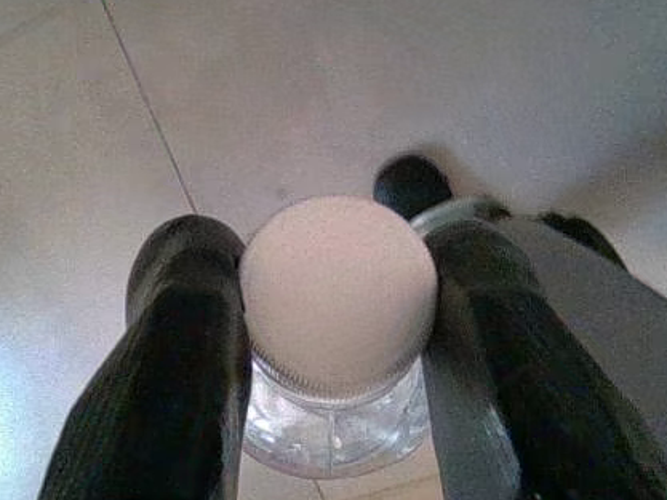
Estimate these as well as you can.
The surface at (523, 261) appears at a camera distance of 9.1 cm.
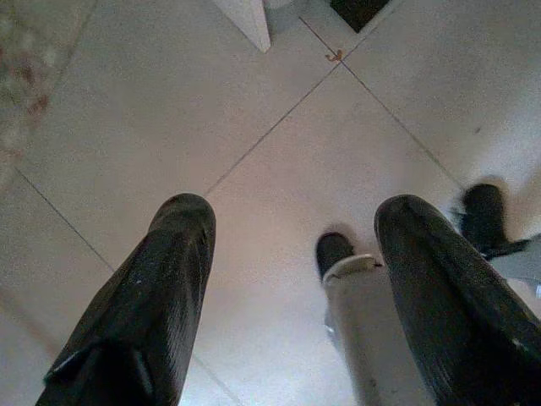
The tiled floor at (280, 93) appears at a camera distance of 62.5 cm.
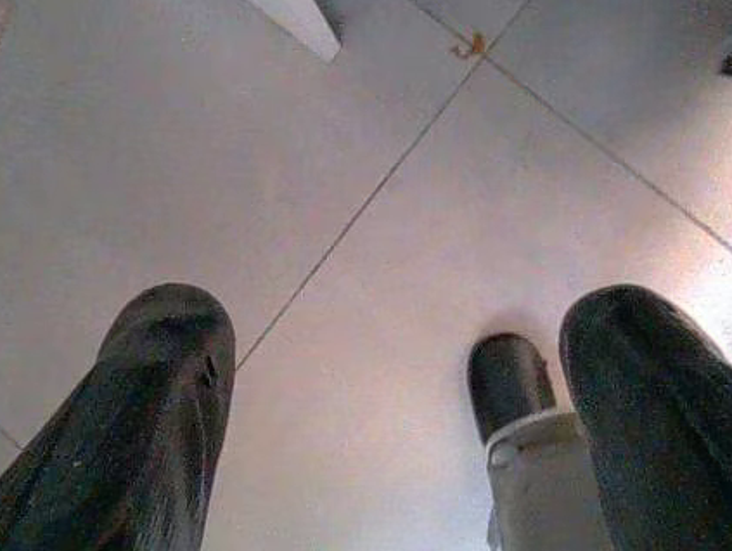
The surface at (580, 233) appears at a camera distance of 60.2 cm.
